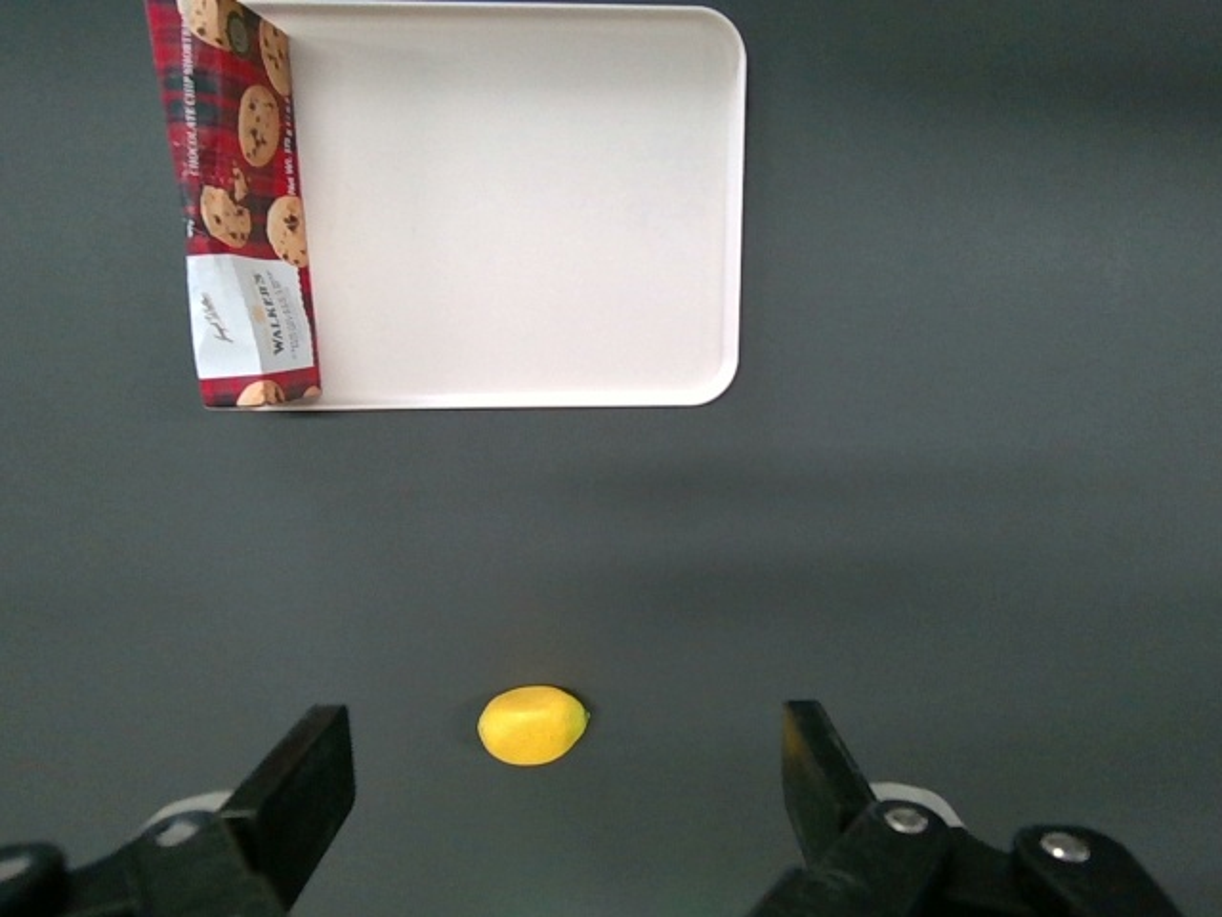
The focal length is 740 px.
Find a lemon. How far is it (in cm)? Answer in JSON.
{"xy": [531, 723], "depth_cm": 56.5}
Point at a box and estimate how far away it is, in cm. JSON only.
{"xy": [239, 213], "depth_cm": 45.7}
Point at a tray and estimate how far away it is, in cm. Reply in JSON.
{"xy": [556, 213], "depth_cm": 51.9}
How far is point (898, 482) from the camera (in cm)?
57.2
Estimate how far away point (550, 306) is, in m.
0.53
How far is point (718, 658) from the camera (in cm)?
59.9
